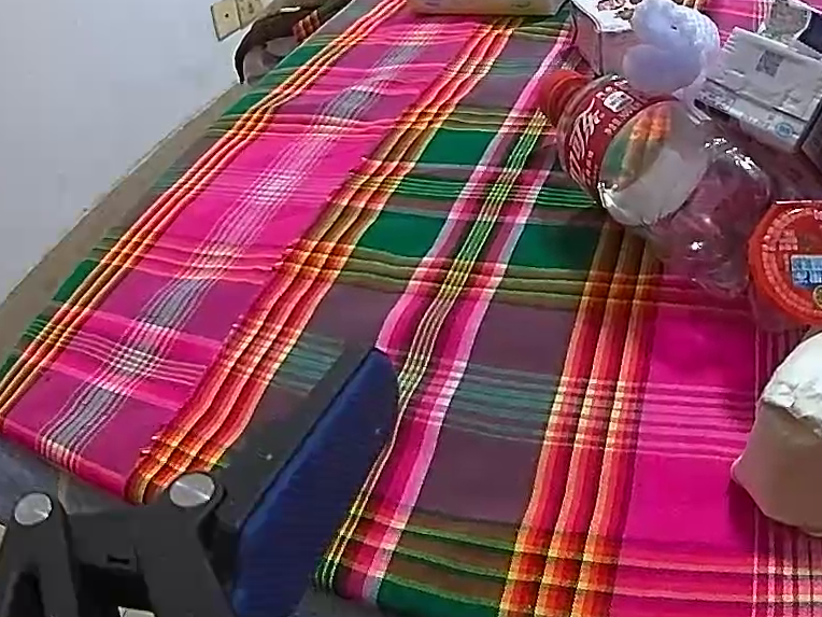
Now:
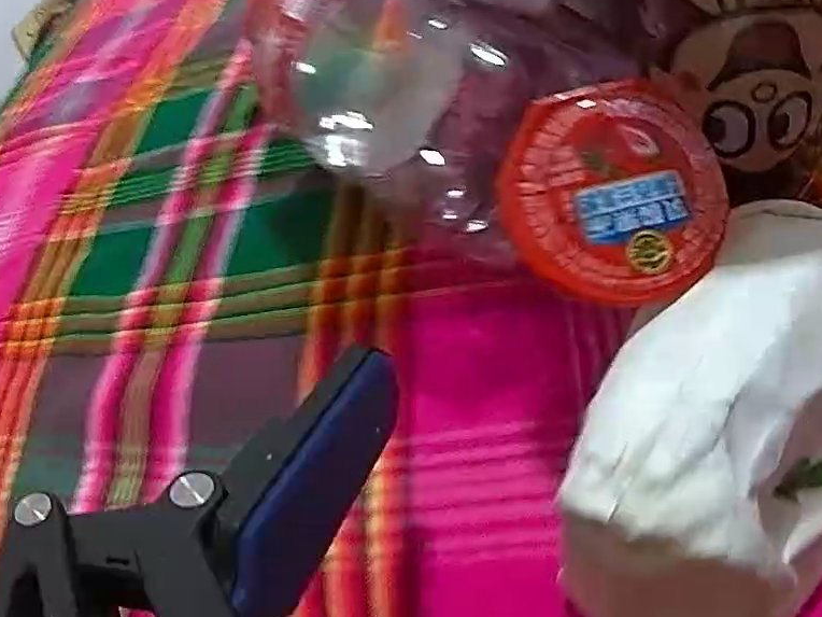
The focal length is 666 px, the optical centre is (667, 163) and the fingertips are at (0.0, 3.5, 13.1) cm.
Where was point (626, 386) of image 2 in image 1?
[801, 358]
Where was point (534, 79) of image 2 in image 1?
[773, 188]
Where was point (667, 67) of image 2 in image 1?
out of view
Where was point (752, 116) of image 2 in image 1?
out of view
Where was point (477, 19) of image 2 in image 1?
[743, 144]
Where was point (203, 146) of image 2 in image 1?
[488, 173]
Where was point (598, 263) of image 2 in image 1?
[797, 296]
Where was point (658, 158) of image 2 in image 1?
out of view
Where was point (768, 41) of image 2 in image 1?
out of view
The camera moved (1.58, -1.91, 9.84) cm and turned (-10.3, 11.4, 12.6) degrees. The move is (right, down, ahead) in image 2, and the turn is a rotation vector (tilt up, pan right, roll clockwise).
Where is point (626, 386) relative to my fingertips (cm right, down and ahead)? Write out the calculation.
Same point in image 1: (801, 358)
Lens distortion: small
Corrected for the turn = (801, 358) rotated by (10.3, -11.4, -12.6) degrees = (690, 213)
Disparity in y = 213 - 386 = -173 px
Pixels from centre = 213 - 163 = 50 px
Depth = (focal length * move down - pixels from centre * move ahead) / disparity = (666 * (-1.91) - 50 * 9.84) / (-173) = (-1272.06 - 492) / (-173) = -1764.06 / (-173) = 10.2 cm
Right of the camera ≈ -0.7 cm
Down from the camera ≈ 3.6 cm
Offset = (right, down, depth) - fingertips = (-0.7, 3.6, 10.2) - (0.0, 3.5, 13.1) = (-0.7, 0.1, -2.9) cm
Would the fingertips close on that exact spot? maybe
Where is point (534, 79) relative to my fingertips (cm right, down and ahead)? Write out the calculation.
Same point in image 1: (773, 188)
Lens distortion: small
Corrected for the turn = (773, 188) rotated by (10.3, -11.4, -12.6) degrees = (630, 59)
Disparity in x = 630 - 534 = 96 px
Pixels from centre = 630 - 667 = -37 px
Depth = (focal length * move right - pixels from centre * move ahead) / disparity = (666 * 1.58 - (-37) * 9.84) / 96 = (1052.28 - (-364.08)) / 96 = 1416.36 / 96 = 14.8 cm
Right of the camera = (x - centre x) * depth / focal length = (534 - 667) * 14.8 / 666 = -3.0 cm
Down from the camera = (y - centre y) * depth / focal length = (79 - 163) * 14.8 / 666 = -1.9 cm
Offset = (right, down, depth) - fingertips = (-3.0, -1.9, 14.8) - (0.0, 3.5, 13.1) = (-3.0, -5.4, 1.7) cm
Would the fingertips close on that exact spot? no
